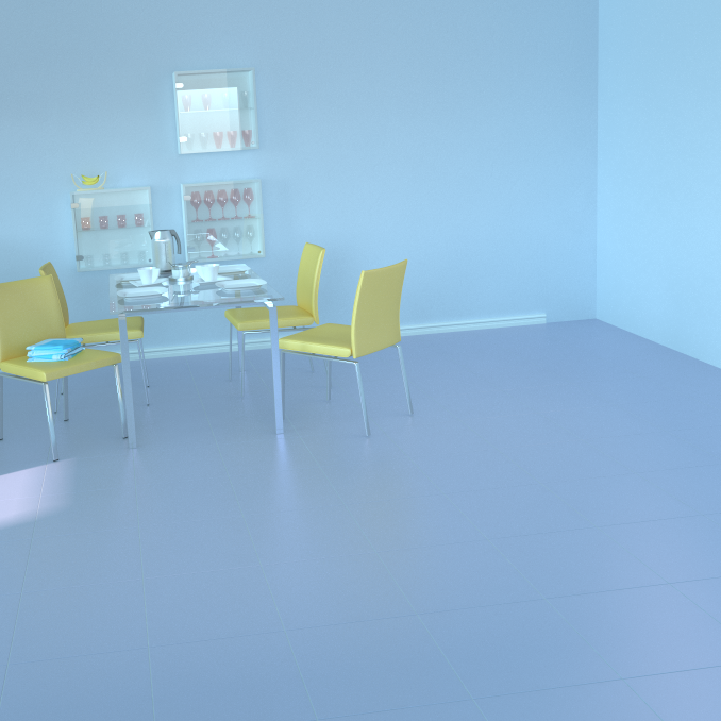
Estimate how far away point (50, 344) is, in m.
4.081
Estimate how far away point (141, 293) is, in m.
4.217
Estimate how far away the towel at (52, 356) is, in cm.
410.0
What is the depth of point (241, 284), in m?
4.274
